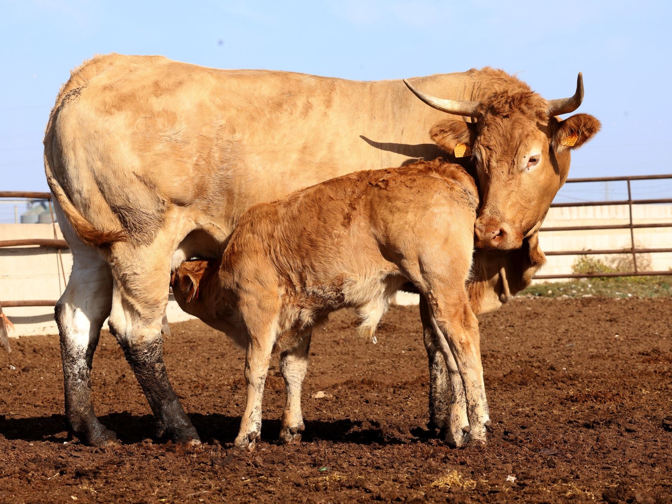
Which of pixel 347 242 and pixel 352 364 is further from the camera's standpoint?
pixel 352 364

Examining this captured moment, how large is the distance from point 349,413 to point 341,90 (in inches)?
120

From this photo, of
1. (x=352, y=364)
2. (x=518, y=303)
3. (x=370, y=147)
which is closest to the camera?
(x=370, y=147)

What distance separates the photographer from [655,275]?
105 feet

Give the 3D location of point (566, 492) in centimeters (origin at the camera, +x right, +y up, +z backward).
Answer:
(119, -124, -785)

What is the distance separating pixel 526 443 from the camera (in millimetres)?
10070

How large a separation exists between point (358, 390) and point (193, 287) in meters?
4.72

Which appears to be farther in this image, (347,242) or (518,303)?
(518,303)

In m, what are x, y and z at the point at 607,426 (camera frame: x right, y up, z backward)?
(1.99, -1.28, -11.16)

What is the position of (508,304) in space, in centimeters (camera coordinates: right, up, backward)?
(316, -96, -2796)

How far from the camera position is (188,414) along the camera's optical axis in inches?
543

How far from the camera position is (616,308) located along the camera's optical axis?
82.6ft

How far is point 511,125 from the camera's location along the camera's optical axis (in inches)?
416

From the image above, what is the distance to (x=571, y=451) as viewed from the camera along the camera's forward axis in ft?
31.6

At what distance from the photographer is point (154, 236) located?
10.9 metres

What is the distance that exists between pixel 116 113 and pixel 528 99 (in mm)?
2929

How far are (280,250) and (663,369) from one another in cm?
687

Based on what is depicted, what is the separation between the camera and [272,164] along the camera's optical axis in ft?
36.4

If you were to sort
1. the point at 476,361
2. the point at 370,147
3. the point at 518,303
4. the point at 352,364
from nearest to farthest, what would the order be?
the point at 476,361, the point at 370,147, the point at 352,364, the point at 518,303

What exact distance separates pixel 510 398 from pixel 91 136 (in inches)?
199

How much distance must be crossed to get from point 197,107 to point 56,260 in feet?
43.7

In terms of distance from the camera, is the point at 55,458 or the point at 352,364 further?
the point at 352,364

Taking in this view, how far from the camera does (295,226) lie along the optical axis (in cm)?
1033
